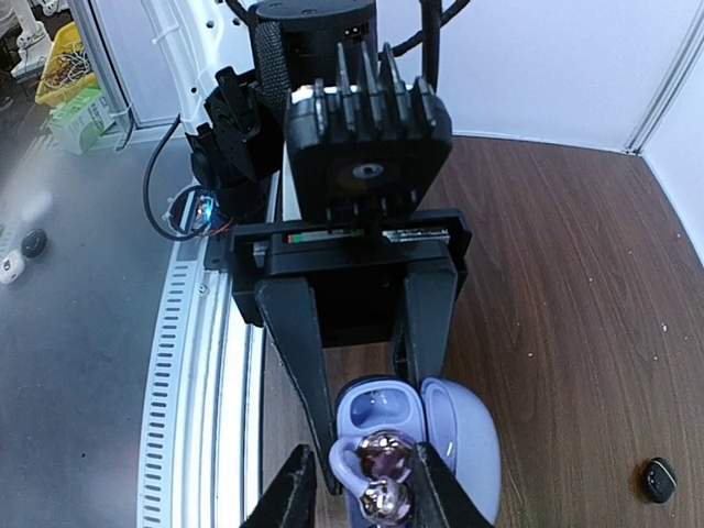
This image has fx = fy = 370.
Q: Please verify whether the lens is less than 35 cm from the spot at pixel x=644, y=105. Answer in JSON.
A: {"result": false}
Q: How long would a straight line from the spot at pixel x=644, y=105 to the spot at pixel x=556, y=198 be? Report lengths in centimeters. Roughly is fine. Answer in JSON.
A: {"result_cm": 37}
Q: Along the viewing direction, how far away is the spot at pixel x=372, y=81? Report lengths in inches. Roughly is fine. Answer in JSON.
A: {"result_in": 3}
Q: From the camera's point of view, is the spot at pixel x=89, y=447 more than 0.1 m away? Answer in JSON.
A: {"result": true}
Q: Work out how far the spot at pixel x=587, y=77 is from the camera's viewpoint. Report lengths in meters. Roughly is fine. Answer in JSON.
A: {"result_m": 0.52}
